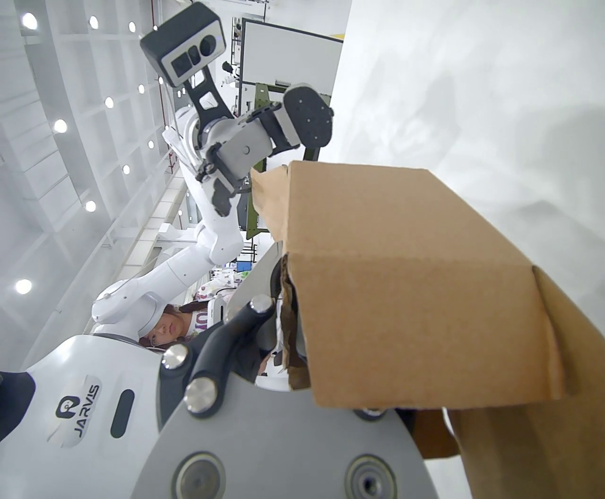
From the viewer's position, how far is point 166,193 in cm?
659.6

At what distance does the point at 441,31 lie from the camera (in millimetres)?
224

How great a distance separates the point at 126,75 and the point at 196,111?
7.019 m

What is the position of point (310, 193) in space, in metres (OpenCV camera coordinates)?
(0.006, -0.018, 0.096)

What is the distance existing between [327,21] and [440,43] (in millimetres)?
2778

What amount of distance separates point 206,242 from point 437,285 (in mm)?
559

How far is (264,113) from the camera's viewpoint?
21.7 cm

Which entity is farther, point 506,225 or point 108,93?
point 108,93

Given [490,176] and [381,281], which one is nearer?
[381,281]

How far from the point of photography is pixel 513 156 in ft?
0.538

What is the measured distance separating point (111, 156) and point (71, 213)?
1.595 metres

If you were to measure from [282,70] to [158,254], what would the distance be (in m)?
5.603

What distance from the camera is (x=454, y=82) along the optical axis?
8.43 inches

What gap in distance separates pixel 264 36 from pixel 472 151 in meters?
1.620

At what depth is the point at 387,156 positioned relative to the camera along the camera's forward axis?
1.080 ft

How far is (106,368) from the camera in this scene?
0.357m

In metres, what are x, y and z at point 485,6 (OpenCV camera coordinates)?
(0.172, -0.205, 0.174)

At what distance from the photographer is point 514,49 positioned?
15.6 centimetres

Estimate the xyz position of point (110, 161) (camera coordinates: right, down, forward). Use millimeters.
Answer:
(-4118, -1626, 4874)

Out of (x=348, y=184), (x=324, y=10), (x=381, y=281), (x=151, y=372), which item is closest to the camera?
(x=381, y=281)

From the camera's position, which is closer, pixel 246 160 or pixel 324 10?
pixel 246 160

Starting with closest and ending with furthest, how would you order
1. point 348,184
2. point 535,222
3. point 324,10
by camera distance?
1. point 348,184
2. point 535,222
3. point 324,10

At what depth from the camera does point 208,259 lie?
561 mm
